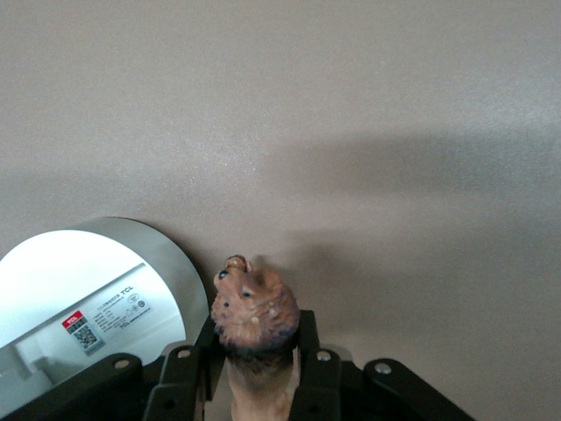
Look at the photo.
Query: Give the depth of the lion statue at [253, 320] relative to the camera.
Result: ~11.5 centimetres
Query: Pixel [493, 209] — depth?
Result: ~18.3 centimetres
Query: If I'm looking through this camera, how far away is pixel [538, 394]?
Result: ~19.6 centimetres
Query: Depth of pixel [349, 333] from the viewer?
Result: ~20.2 centimetres
Query: Compute the depth of pixel [54, 243] in camera coordinates.
Result: ~17.3 centimetres
Query: which is deeper pixel [327, 349] or pixel [117, 83]
Result: Pixel [117, 83]
